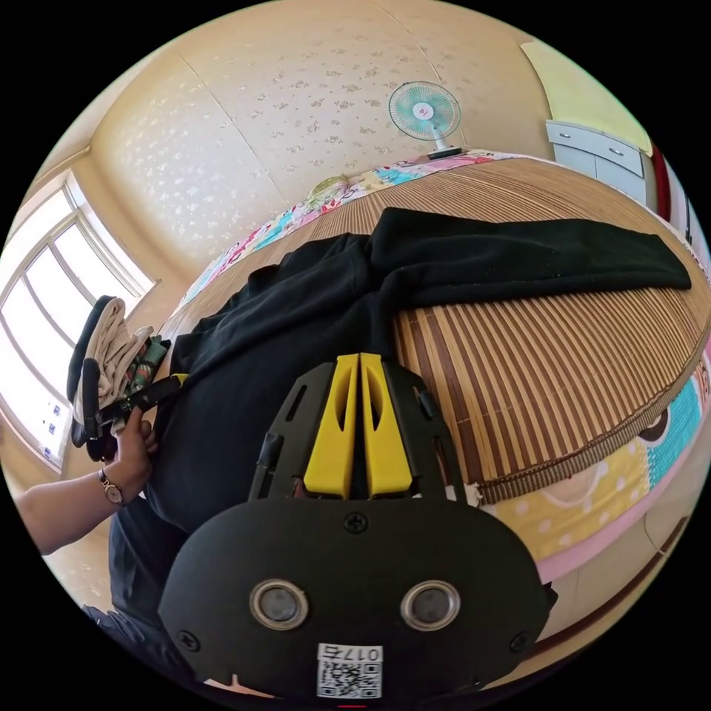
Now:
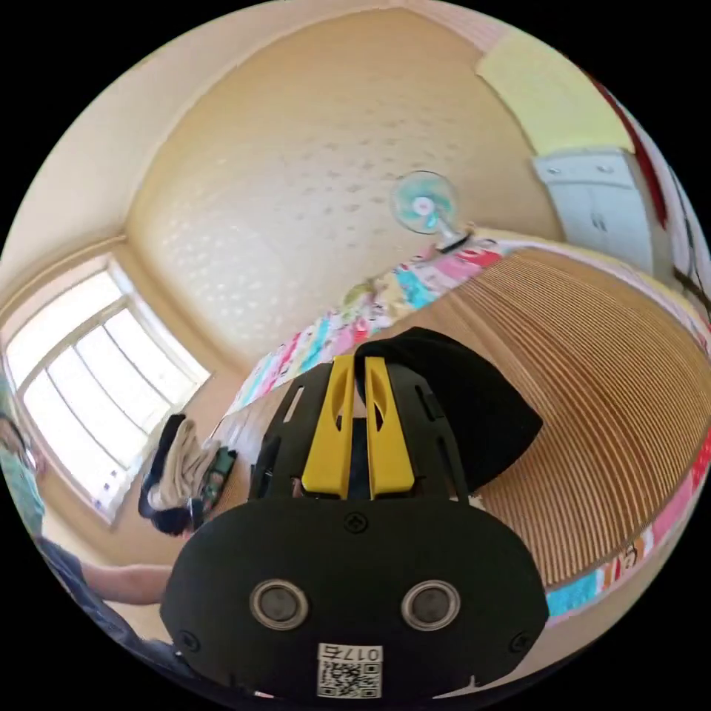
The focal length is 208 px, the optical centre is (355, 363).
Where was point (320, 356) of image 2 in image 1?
[278, 236]
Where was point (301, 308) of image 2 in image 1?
[264, 202]
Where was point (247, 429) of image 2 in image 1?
[186, 317]
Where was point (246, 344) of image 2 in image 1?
[198, 244]
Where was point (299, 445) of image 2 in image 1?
on the gripper
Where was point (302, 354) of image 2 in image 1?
[258, 240]
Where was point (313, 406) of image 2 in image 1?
on the gripper
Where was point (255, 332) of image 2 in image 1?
[209, 231]
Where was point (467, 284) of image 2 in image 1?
[460, 170]
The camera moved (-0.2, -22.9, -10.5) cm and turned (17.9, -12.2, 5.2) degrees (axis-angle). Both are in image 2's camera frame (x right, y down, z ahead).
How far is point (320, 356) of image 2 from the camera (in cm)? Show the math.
Same point in image 1: (278, 236)
Lens distortion: too large to triangulate
Depth by eye ≈ 111.1 cm
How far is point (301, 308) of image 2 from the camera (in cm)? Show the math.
Same point in image 1: (264, 202)
Lens distortion: too large to triangulate
Depth by eye ≈ 171.3 cm
